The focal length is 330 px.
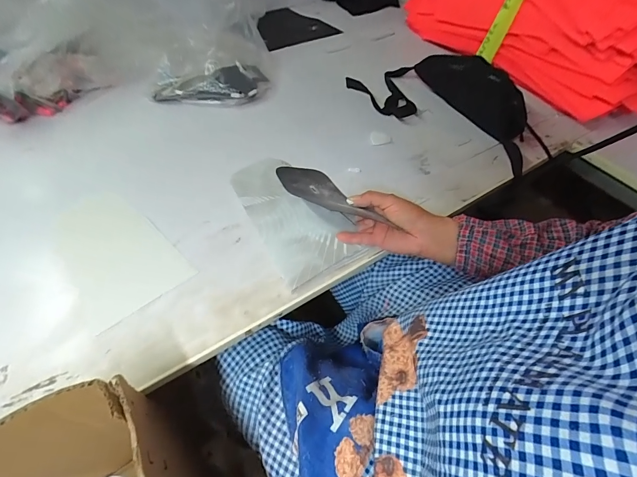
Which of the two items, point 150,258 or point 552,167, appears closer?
point 150,258

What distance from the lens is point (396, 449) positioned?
0.334m

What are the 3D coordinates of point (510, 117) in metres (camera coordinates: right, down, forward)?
(0.363, -0.229, 0.630)

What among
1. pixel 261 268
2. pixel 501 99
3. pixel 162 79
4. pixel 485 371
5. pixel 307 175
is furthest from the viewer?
pixel 162 79

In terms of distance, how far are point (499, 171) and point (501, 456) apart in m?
0.535

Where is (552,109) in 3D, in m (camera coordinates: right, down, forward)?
(0.491, -0.271, 0.701)

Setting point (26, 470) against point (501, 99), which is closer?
point (26, 470)

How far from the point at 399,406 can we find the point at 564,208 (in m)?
0.612

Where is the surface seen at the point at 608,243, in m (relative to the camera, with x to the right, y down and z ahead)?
(0.208, 0.004, 0.238)

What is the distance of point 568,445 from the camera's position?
15.0 cm

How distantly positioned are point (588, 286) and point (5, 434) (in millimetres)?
474

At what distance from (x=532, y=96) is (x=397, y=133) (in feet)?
1.039

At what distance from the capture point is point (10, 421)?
0.276 meters

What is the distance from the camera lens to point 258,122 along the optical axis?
77.1 cm

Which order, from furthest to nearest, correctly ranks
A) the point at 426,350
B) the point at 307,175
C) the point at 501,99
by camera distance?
the point at 501,99 > the point at 307,175 > the point at 426,350

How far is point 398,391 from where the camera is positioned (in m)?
0.370

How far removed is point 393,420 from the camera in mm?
353

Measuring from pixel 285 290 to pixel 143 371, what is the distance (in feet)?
0.624

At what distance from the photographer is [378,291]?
0.537m

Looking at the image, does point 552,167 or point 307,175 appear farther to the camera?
point 552,167

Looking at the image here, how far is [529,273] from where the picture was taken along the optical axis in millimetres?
288

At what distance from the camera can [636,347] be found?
0.557ft

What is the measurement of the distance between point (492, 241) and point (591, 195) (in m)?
0.460
